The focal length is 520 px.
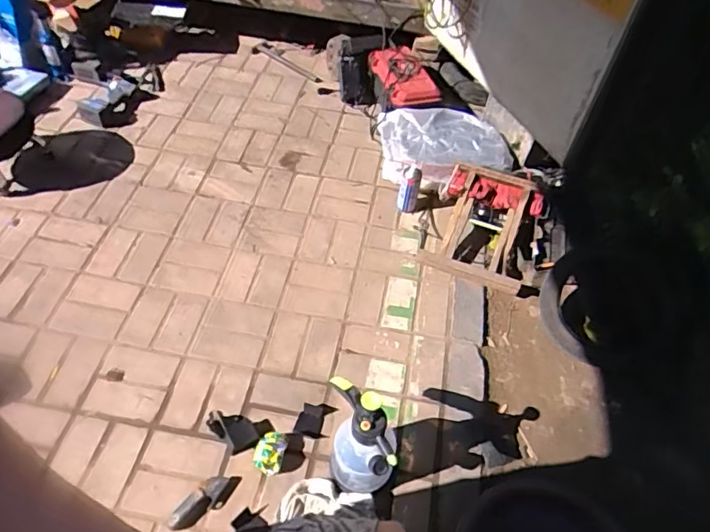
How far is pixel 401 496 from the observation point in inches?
46.57

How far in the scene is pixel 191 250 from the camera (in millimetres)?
1631

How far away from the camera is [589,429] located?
4.431ft

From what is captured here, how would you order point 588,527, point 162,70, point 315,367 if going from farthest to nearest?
point 162,70 → point 315,367 → point 588,527

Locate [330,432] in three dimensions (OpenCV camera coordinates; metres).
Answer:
(-0.061, 0.412, 1.279)

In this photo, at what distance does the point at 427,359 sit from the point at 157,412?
2.328 ft

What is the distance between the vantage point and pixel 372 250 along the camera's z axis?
1.678 m

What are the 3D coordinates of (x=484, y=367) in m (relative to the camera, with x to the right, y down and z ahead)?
(0.361, 0.284, 1.430)

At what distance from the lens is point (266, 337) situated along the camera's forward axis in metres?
1.436

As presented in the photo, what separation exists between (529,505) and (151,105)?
1931mm

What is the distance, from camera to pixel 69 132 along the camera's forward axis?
1960mm

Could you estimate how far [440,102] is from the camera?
2041 mm

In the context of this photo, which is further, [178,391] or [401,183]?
[401,183]

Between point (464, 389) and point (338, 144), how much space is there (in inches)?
43.80

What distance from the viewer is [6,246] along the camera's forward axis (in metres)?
1.576

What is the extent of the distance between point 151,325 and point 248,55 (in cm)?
152.1

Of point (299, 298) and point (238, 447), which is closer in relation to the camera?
point (238, 447)

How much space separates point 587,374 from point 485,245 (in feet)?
1.704

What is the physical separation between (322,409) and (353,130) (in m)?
1.229

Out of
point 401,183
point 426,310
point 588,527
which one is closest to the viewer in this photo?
point 588,527

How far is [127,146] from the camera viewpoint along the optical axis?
190.1 centimetres

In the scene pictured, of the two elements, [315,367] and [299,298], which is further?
[299,298]

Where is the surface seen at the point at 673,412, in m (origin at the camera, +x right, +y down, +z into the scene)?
(0.825, 0.381, 1.322)
